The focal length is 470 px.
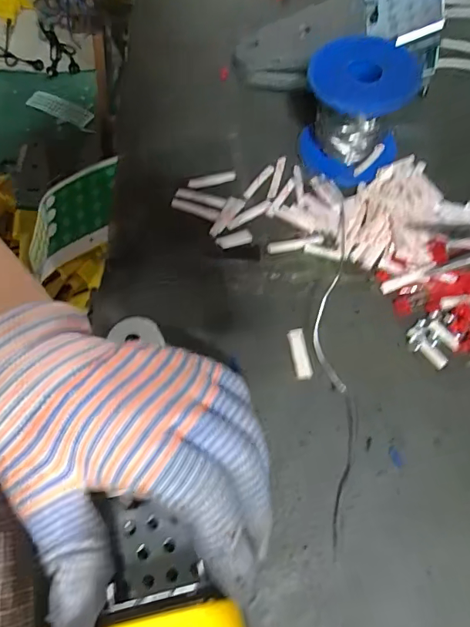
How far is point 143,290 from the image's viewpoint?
288mm

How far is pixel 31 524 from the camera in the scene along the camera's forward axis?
18.0 cm

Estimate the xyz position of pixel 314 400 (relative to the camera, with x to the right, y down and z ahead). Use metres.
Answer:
(0.042, 0.046, 0.249)

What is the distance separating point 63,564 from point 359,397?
6.14 inches

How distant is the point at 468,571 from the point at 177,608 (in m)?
0.135

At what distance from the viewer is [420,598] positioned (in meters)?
0.210

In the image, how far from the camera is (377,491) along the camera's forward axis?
0.229 metres

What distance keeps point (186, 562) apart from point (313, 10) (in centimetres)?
35.8

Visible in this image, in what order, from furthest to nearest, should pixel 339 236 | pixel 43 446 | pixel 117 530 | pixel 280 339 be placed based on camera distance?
pixel 339 236, pixel 280 339, pixel 117 530, pixel 43 446

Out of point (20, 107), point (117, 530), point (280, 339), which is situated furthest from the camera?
point (20, 107)

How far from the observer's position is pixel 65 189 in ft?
1.114

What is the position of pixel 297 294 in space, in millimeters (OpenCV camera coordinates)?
(37, -11, 275)

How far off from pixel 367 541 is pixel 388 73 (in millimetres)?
252

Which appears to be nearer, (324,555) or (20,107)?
(324,555)

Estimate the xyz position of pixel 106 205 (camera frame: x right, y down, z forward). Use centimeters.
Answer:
(-8.6, -7.3, 31.8)

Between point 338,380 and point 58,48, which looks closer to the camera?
point 338,380

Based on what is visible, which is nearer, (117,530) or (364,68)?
(117,530)

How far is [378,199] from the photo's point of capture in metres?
0.297

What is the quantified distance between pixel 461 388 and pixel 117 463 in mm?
182

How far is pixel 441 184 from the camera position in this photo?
32.3cm

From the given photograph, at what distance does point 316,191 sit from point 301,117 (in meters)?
0.066

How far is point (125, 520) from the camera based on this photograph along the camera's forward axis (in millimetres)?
204

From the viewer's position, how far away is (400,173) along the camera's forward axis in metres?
0.309
